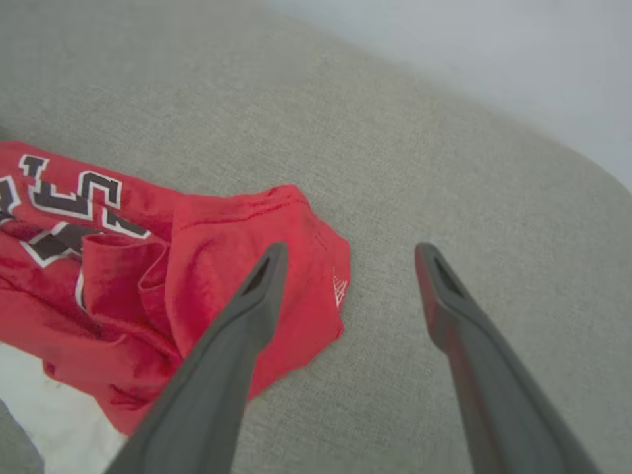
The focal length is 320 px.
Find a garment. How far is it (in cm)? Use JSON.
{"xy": [95, 262], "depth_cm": 14.3}
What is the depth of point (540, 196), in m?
0.317
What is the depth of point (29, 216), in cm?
15.1
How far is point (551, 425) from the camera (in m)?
0.055
